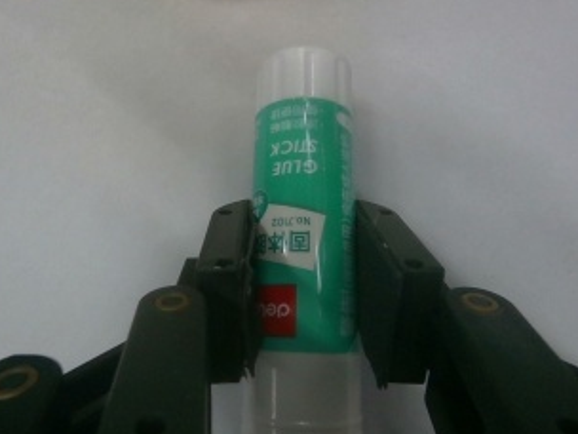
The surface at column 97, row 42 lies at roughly 13.2cm from the camera.
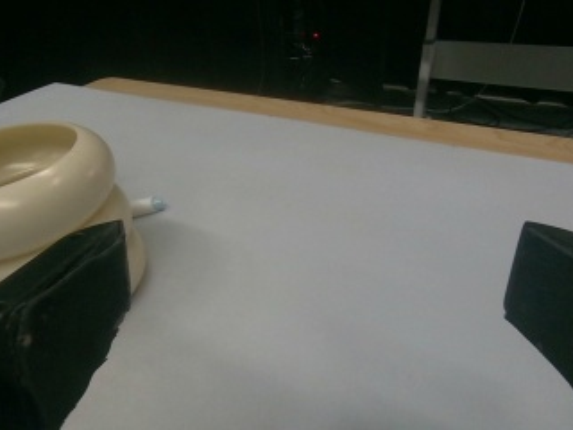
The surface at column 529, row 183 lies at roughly 31.5cm from the camera.
